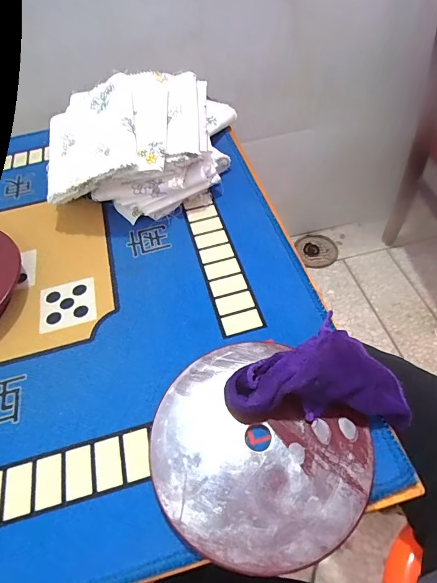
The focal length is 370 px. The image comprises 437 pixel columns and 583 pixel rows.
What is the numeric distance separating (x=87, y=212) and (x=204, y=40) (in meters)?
0.617

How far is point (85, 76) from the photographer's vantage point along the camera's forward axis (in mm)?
880

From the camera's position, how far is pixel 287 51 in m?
0.940

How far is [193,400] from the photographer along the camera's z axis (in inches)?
13.44

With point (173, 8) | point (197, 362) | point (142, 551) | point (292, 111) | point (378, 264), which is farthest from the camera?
point (378, 264)

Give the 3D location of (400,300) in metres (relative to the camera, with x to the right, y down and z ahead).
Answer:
(0.553, 0.026, 1.130)

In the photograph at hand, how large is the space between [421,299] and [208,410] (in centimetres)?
100.3

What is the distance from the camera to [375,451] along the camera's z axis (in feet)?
1.007

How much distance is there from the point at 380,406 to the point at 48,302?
0.366 meters

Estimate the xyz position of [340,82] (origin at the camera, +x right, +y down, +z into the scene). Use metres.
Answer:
(0.343, -0.585, 1.046)

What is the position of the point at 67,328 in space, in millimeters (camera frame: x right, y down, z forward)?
(-165, 41, 409)

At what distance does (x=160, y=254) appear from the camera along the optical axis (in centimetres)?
46.9

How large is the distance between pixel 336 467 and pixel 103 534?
19.2 cm

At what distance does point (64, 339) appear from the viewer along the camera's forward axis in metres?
0.401

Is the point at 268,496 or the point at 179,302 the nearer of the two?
the point at 268,496

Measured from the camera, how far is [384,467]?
300 millimetres

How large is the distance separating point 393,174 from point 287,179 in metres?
0.366

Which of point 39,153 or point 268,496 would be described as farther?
point 39,153

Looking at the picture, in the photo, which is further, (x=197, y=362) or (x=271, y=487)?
(x=197, y=362)

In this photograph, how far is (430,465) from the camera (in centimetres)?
39.8

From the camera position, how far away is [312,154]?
120.5 cm

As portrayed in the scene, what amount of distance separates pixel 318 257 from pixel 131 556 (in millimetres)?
1103

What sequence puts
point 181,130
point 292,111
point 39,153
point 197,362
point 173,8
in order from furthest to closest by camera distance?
1. point 292,111
2. point 173,8
3. point 39,153
4. point 181,130
5. point 197,362
